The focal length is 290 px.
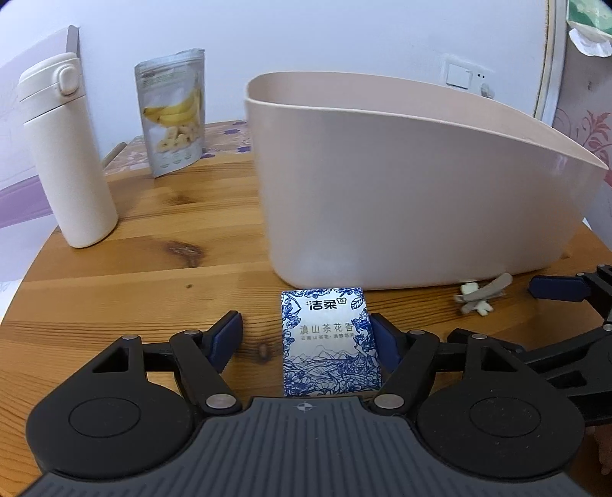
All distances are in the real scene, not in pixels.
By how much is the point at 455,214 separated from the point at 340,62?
0.499 meters

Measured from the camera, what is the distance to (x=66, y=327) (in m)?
0.148

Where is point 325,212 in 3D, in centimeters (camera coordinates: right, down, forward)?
(0.9, -1.8, 13.2)

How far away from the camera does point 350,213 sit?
0.433 feet

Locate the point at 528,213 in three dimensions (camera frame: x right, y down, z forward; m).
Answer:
(0.137, -0.023, 0.136)

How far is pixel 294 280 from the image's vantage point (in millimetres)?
173

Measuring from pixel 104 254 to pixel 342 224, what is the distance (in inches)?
8.28

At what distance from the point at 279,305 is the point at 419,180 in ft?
0.367

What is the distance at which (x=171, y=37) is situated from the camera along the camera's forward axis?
0.379 m

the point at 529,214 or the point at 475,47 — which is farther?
the point at 475,47

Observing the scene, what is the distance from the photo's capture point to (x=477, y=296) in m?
0.170

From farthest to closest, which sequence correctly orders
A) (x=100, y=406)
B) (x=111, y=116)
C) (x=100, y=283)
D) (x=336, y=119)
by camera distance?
1. (x=111, y=116)
2. (x=100, y=283)
3. (x=336, y=119)
4. (x=100, y=406)

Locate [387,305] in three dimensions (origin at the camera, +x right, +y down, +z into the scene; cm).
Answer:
(5.3, 3.5, 17.8)

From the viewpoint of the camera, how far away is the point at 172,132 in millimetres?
307

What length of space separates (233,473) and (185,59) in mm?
392

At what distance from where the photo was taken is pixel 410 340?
0.101 metres

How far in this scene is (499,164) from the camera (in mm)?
110

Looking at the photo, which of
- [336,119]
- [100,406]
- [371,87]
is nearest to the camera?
[100,406]

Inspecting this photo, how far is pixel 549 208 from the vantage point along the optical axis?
13.5cm

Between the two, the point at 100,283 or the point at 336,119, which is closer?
the point at 336,119

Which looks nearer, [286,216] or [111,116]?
[286,216]

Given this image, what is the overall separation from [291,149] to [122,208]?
25.3cm

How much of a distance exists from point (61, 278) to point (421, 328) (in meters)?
0.290
